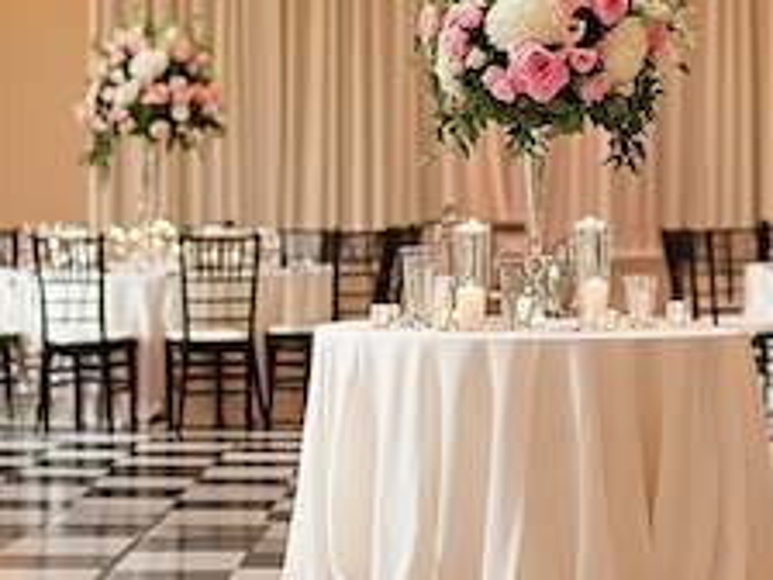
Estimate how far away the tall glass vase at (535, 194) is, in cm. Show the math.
Edge pixels: (534, 147), (533, 257)
Physical size ≈ 27.5 cm
Apparent size = √((534 − 533)² + (257 − 147)²) = 110 px
Focal length ≈ 2740 px
Distance = focal length × physical size ÷ apparent size = 2740 × 27.5 ÷ 110 = 685.0 cm
